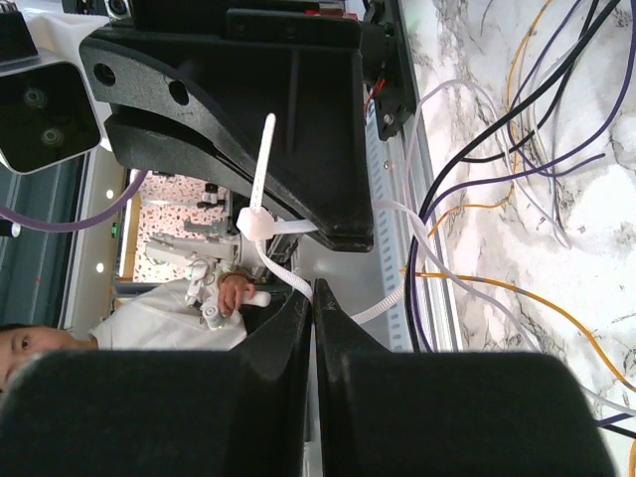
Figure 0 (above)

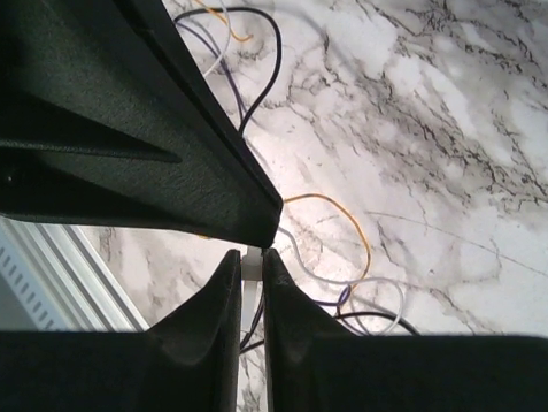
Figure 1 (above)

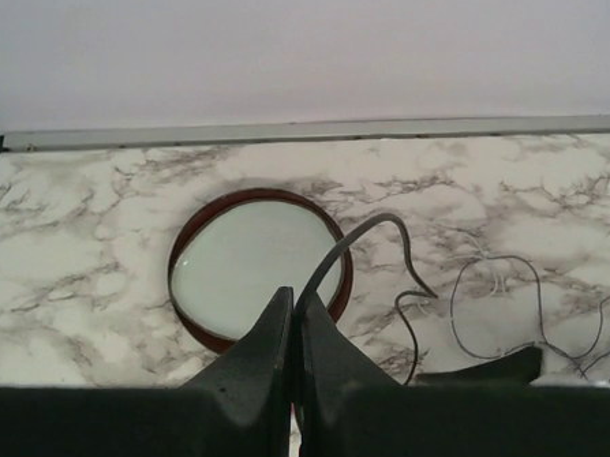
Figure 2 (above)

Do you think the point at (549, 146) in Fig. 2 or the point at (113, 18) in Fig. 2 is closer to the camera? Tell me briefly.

It's the point at (113, 18) in Fig. 2.

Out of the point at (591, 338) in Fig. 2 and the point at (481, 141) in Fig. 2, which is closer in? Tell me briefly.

It's the point at (591, 338) in Fig. 2.

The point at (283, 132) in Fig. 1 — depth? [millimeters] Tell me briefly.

It's 283mm away.

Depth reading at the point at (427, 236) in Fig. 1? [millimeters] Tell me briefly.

Roughly 257mm from the viewpoint.

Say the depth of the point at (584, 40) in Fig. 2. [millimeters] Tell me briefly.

Looks like 624mm.

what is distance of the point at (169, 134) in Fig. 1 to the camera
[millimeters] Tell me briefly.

Roughly 107mm.

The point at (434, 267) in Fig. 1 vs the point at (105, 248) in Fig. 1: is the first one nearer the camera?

yes

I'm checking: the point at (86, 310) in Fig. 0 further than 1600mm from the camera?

yes

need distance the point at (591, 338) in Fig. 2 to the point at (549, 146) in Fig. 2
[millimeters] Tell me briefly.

258mm or so.

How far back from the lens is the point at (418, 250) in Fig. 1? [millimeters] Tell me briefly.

Approximately 261mm.

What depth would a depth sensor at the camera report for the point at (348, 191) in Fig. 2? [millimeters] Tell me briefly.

Depth: 671mm.

